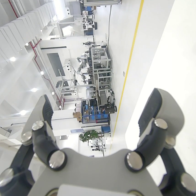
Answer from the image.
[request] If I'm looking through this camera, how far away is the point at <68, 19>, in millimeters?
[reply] 5118mm.
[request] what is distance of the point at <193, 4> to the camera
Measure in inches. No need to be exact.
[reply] 7in.
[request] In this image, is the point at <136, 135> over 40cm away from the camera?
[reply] Yes.
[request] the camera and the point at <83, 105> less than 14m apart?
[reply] Yes.
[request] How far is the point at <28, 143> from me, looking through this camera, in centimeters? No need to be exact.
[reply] 8cm.
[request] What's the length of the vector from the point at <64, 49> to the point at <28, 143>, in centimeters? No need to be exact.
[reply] 678cm.
